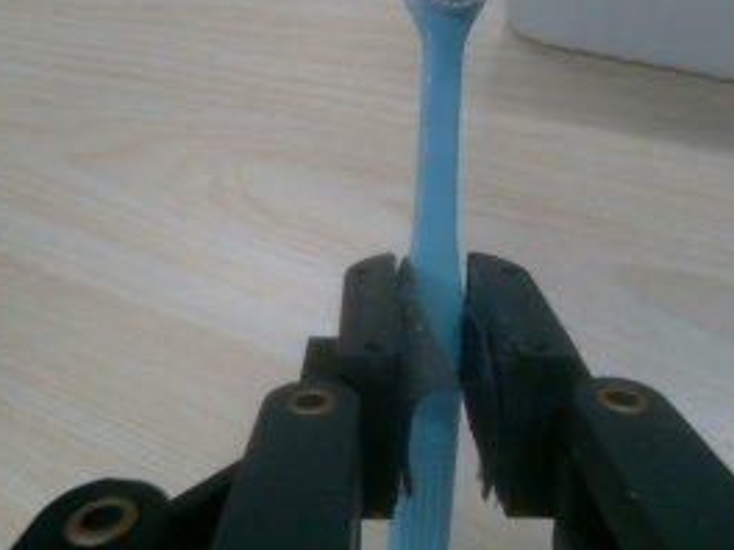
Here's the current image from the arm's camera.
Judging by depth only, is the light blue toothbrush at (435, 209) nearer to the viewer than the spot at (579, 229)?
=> yep
